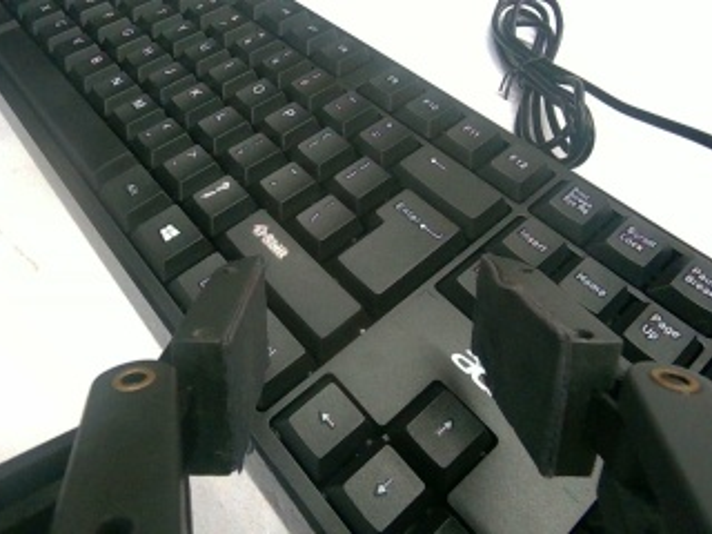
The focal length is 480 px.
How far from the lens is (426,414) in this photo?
0.366ft

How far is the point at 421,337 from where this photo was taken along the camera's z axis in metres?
0.126

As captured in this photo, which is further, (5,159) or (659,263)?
(5,159)

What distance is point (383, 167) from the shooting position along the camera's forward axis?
15.8cm

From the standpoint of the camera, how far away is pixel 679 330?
0.124 metres

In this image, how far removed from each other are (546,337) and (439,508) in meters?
0.052

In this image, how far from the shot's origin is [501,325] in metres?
0.088

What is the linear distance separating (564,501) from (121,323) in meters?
0.126

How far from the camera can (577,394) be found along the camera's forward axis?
0.072 m

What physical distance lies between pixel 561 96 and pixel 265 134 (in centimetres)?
11.2

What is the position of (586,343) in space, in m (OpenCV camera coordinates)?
(0.032, 0.011, 0.069)

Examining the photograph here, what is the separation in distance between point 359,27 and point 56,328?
0.631 feet

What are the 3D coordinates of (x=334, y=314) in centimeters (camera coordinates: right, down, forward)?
(-0.6, 1.2, 12.5)

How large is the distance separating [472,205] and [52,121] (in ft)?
0.498

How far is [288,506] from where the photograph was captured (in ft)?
0.373

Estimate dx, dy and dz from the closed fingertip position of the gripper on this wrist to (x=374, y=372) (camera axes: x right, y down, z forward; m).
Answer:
(0.002, 0.018, 0.008)

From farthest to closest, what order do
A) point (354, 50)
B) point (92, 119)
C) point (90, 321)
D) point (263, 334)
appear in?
point (354, 50)
point (92, 119)
point (90, 321)
point (263, 334)

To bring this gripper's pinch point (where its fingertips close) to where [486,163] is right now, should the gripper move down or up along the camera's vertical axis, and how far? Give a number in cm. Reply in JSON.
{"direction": "up", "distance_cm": 4.2}

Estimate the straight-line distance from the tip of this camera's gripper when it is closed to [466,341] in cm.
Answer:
3.1

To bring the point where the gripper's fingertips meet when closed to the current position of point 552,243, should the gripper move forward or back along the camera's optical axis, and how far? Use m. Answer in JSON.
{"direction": "forward", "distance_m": 0.025}

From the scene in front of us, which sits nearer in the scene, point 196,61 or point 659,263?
point 659,263

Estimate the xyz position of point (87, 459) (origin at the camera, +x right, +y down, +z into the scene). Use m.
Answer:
(-0.030, 0.022, 0.053)

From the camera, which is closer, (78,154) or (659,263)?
(659,263)

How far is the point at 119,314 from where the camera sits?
14.5 centimetres

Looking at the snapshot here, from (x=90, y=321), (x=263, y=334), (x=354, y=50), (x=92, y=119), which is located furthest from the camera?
(x=354, y=50)

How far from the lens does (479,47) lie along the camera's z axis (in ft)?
0.764

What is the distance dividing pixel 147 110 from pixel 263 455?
128 mm
